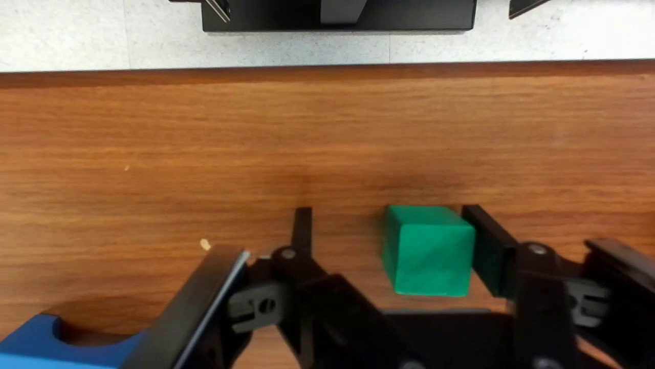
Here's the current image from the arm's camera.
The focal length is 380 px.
<question>Let me know the depth of the blue arch at pixel (x=57, y=350). (in cm) Number only.</question>
<answer>15.7</answer>
<question>Work out how far point (x=561, y=265) is from the camera's viewpoint. (in cm) Number only.</question>
<answer>12.1</answer>
<question>Could you tell me how far apart the green cube at pixel (x=435, y=253) and the blue arch at pixel (x=57, y=350) really are? (in cm) Number only.</question>
<answer>16.2</answer>
<question>Checking: how far is point (x=161, y=149) from my camera right now? (in cm) Number only.</question>
<answer>16.8</answer>
<question>Report the depth value at the green cube at pixel (x=435, y=253). (in cm) Number only.</question>
<answer>15.0</answer>
<question>Tell me how far into the scene point (x=177, y=17) sits, measured from the camera. (in cm) Number only.</question>
<answer>89.0</answer>
<question>What's the distance to the table at pixel (x=327, y=128) from the camera position? (in cm) Number only.</question>
<answer>16.9</answer>
